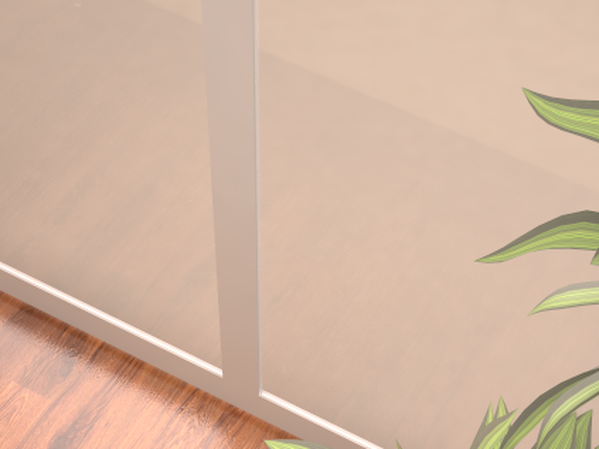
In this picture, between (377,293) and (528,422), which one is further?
(377,293)

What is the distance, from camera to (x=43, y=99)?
2.62 m

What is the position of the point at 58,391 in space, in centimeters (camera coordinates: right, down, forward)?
(-60, 41, 311)

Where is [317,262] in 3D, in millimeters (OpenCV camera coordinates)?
(37, 76, 2499)

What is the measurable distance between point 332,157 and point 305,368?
2.24 ft

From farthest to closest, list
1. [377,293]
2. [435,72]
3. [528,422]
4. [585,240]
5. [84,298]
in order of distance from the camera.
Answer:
1. [84,298]
2. [377,293]
3. [435,72]
4. [528,422]
5. [585,240]

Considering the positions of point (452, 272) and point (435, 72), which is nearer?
point (435, 72)

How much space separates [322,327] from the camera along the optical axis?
264 cm

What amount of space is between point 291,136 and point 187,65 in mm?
222

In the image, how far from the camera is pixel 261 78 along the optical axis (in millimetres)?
2229

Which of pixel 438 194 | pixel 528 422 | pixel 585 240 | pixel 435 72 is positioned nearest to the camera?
pixel 585 240

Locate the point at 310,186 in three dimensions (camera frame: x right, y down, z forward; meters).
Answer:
(0.02, -0.07, 2.35)

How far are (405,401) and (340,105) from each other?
0.78m

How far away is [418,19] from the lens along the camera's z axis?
195cm

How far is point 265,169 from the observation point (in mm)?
2390

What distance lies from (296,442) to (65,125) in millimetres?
1431

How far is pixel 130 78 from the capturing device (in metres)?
2.42

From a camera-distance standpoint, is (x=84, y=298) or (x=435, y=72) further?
(x=84, y=298)

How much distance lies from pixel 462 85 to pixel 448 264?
41 cm

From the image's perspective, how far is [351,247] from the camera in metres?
2.41

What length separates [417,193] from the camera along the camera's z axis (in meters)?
2.21

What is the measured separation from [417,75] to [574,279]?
0.45 meters

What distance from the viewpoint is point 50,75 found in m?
2.55
